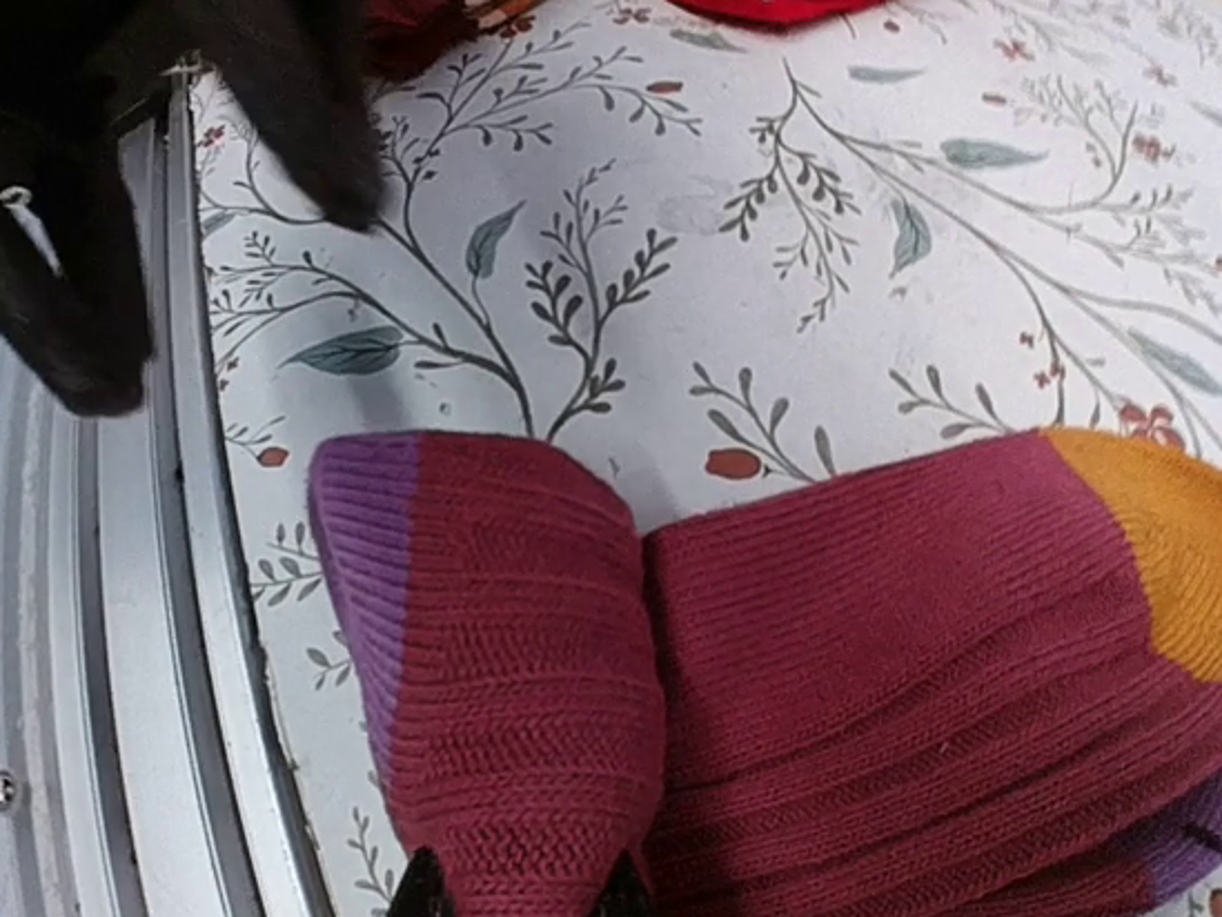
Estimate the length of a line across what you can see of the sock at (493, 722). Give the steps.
True span: about 3.6 cm
Endpoints: (375, 751), (656, 683)
Span in pixels = sqrt((656 - 375)^2 + (751 - 683)^2) = 289 px
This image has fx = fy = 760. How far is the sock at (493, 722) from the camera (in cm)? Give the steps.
Distance from the camera = focal length * true span / span in pixels = 760 * 3.6 / 289 = 9.5 cm
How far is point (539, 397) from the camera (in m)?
0.159
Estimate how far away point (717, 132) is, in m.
0.187
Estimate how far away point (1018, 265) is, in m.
0.142
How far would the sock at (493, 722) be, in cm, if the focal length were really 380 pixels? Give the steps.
Distance from the camera = focal length * true span / span in pixels = 380 * 3.6 / 289 = 4.7 cm
